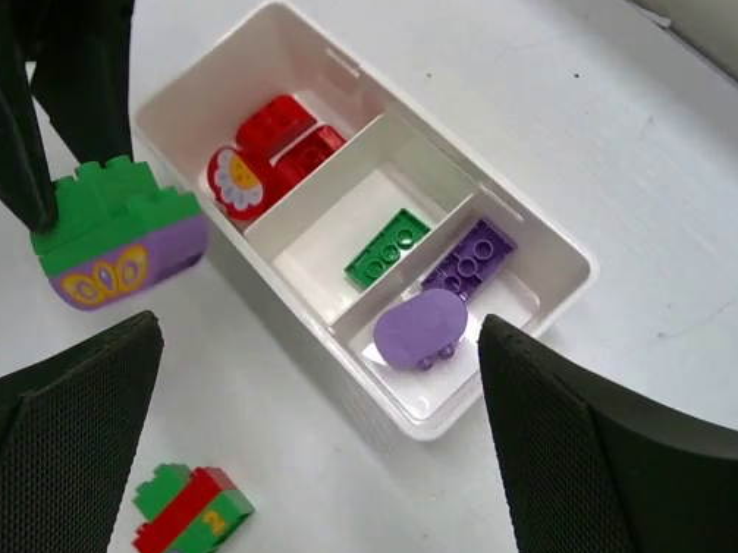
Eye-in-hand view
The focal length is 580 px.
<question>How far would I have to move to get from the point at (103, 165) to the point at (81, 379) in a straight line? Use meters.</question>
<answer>approximately 0.163 m</answer>
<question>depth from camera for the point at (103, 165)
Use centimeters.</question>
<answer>approximately 24.0 cm</answer>
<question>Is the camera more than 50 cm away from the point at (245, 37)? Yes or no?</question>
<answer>no</answer>
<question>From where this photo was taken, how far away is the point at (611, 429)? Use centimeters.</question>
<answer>approximately 8.1 cm</answer>
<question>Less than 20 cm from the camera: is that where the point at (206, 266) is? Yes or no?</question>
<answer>no</answer>
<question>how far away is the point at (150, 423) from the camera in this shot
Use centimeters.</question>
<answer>approximately 41.1 cm</answer>
